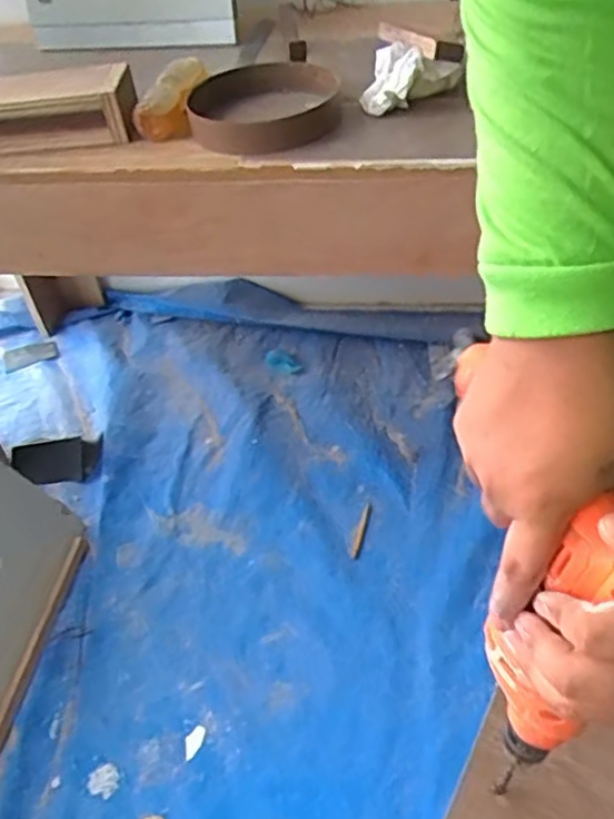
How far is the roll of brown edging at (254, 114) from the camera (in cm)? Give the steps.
Edge pixels: (186, 112), (340, 101)
Real span ~ 18.7 cm
Apparent span = sqrt((340 - 186)**2 + (112 - 101)**2) = 154 px
Focal length ~ 740 px
Distance = focal length * real span / apparent span = 740 * 18.7 / 154 = 89.9 cm
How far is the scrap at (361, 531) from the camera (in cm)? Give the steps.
Edge pixels: (368, 502), (352, 559)
Real span ~ 9.6 cm
Apparent span = sqrt((368 - 352)**2 + (559 - 502)**2) = 59 px
Distance = focal length * real span / apparent span = 740 * 9.6 / 59 = 120.4 cm
